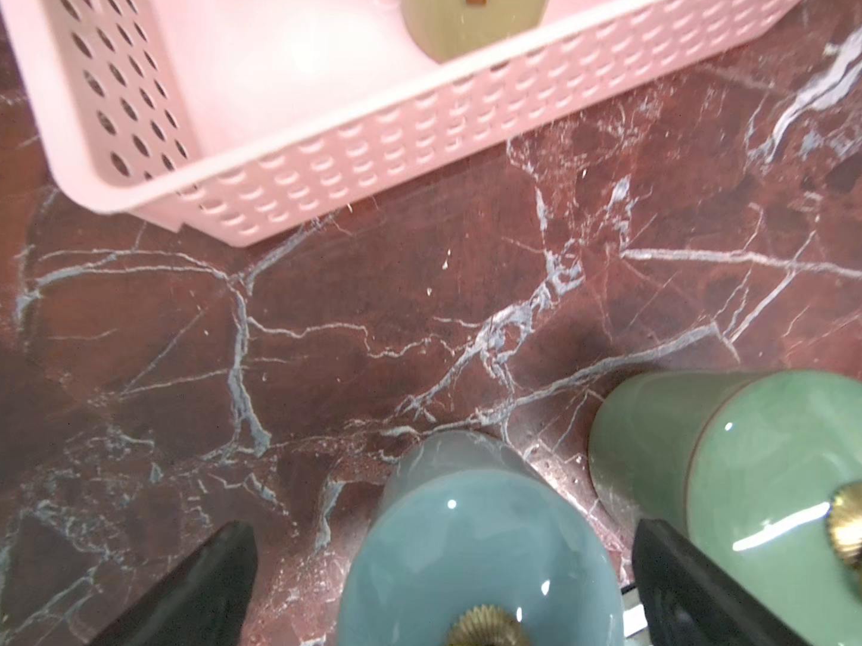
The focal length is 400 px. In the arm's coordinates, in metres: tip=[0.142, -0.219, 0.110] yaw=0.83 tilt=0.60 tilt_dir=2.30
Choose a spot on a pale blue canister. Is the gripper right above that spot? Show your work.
Pale blue canister: pixel (478, 549)
Where the gripper would land: (440, 519)
Gap right in the image: about 0.010 m
Gap up in the image: about -0.006 m
Image right, in the arm's axes = (cos(yaw), sin(yaw)) = (cos(0.83), sin(0.83)) = (0.675, 0.738)
Image up, in the arm's axes = (-sin(yaw), cos(yaw)) = (-0.738, 0.675)
Move = gap right * image right + gap up * image up = 0.010 * (0.675, 0.738) + (-0.006) * (-0.738, 0.675) = (0.011, 0.003) m
New position = tip + move = (0.142, -0.219) + (0.011, 0.003) = (0.153, -0.216) m
Distance to move = sqrt(0.011^2 + 0.003^2) = 0.011 m
Lined up (within 0.02 m)? 0.011 < 0.02, so yes
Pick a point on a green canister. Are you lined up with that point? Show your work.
Green canister: pixel (769, 483)
Where the gripper would land: (440, 519)
Gap right in the image: about 0.092 m
Gap up in the image: about 0.007 m
Image right, in the arm's axes = (cos(yaw), sin(yaw)) = (cos(0.83), sin(0.83)) = (0.675, 0.738)
Image up, in the arm's axes = (-sin(yaw), cos(yaw)) = (-0.738, 0.675)
Move = gap right * image right + gap up * image up = 0.092 * (0.675, 0.738) + 0.007 * (-0.738, 0.675) = (0.057, 0.073) m
New position = tip + move = (0.142, -0.219) + (0.057, 0.073) = (0.199, -0.146) m
Distance to move = sqrt(0.057^2 + 0.073^2) = 0.093 m
Lined up (within 0.02 m)? 0.093 >= 0.02, so no
